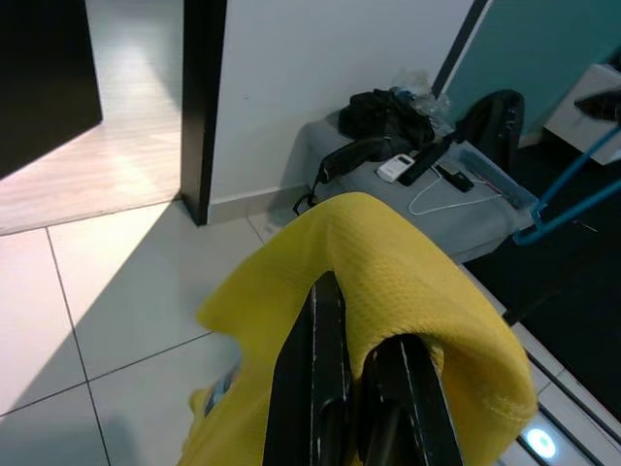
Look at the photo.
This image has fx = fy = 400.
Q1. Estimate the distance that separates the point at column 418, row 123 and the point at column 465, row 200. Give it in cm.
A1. Somewhere around 24.4 centimeters.

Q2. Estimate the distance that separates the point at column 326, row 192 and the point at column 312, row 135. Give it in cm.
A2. Somewhere around 16.8 centimeters.

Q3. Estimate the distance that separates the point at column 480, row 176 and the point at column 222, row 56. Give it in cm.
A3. Somewhere around 79.1 centimeters.

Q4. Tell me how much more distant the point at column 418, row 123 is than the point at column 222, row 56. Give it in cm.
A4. My estimate is 21.0 centimeters.

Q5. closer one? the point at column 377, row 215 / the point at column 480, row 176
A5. Should be the point at column 377, row 215.

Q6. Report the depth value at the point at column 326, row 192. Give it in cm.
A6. The camera is 112.3 centimeters from the point at column 326, row 192.

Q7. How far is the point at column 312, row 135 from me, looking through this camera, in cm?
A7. Somewhere near 112.7 centimeters.

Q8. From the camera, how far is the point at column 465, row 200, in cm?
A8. I'd estimate 107.6 centimeters.

